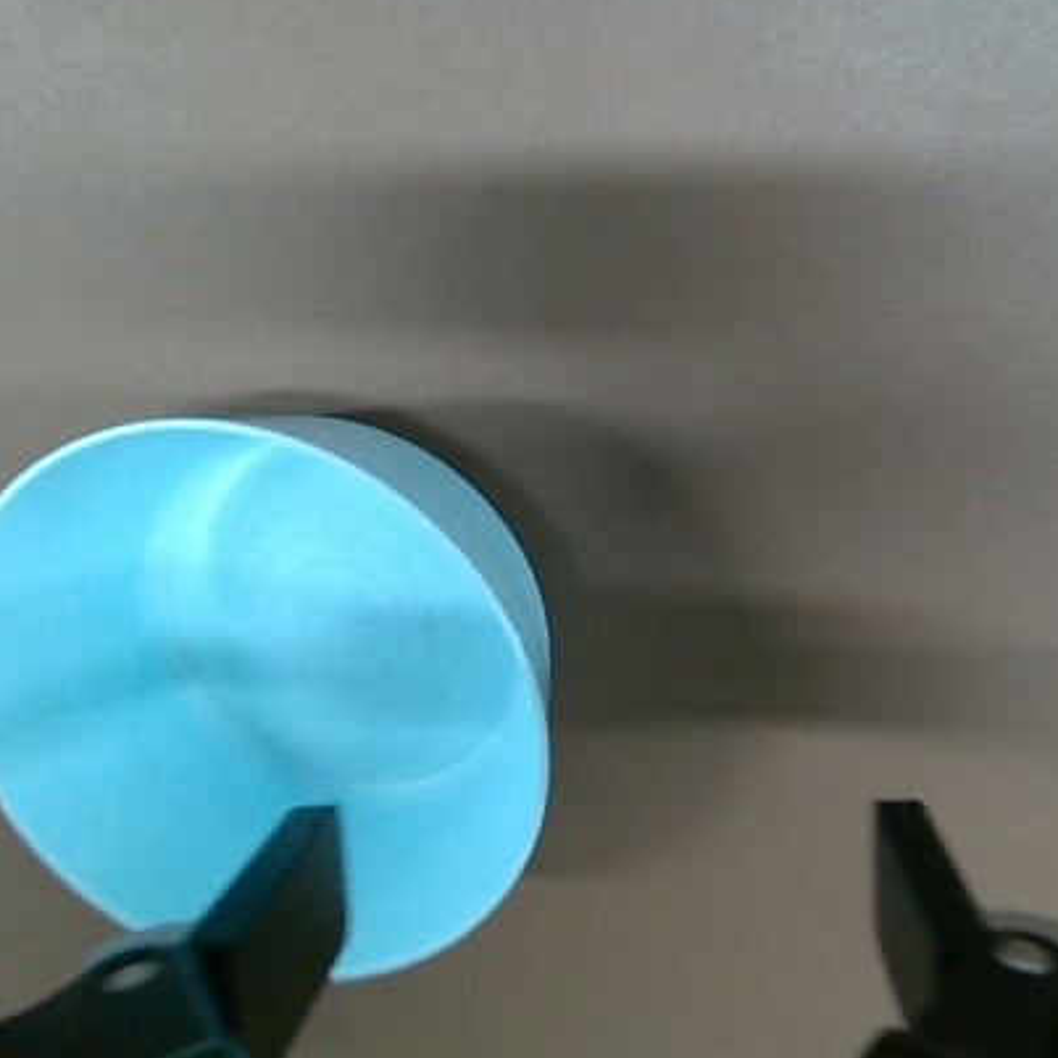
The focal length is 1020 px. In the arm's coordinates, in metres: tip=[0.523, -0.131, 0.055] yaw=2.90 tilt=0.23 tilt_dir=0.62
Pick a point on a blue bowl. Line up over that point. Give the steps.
Blue bowl: at (225, 625)
Where the gripper would land: (674, 646)
Offset right in the image: about -0.105 m
Offset up in the image: about 0.003 m
Image right, in the arm's axes = (cos(yaw), sin(yaw)) = (cos(2.90), sin(2.90)) = (-0.971, 0.239)
Image up, in the arm's axes = (-sin(yaw), cos(yaw)) = (-0.239, -0.971)
Move = offset right * image right + offset up * image up = -0.105 * (-0.971, 0.239) + 0.003 * (-0.239, -0.971) = (0.101, -0.028) m
New position = tip + move = (0.523, -0.131) + (0.101, -0.028) = (0.624, -0.159) m
Length of the move = sqrt(0.101^2 + (-0.028)^2) = 0.105 m
Lined up before the move (within 0.02 m)? 0.105 >= 0.02, so no
